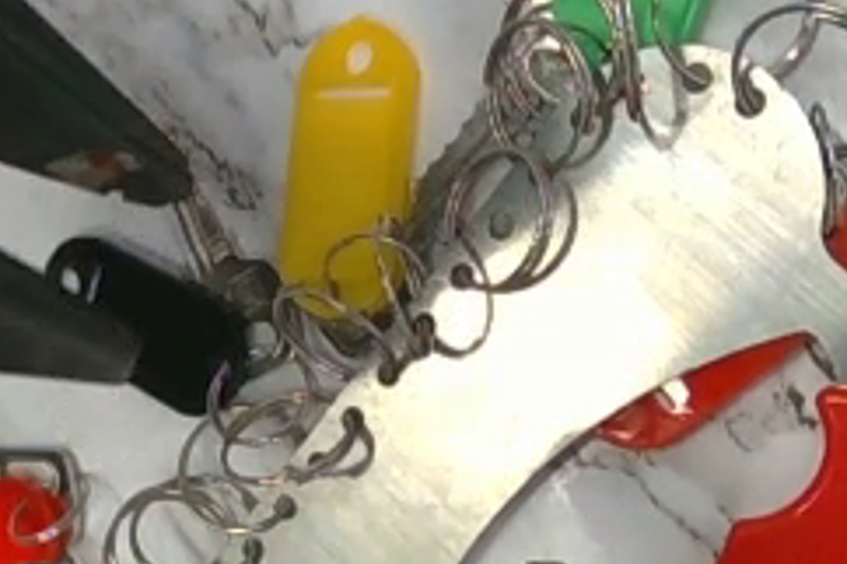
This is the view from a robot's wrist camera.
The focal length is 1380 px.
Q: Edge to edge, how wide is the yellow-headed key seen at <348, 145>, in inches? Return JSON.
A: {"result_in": 0.8}
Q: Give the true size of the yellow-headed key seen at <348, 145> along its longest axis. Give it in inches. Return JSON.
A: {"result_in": 1.8}
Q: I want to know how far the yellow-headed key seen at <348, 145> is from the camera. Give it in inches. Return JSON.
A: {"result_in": 8.9}
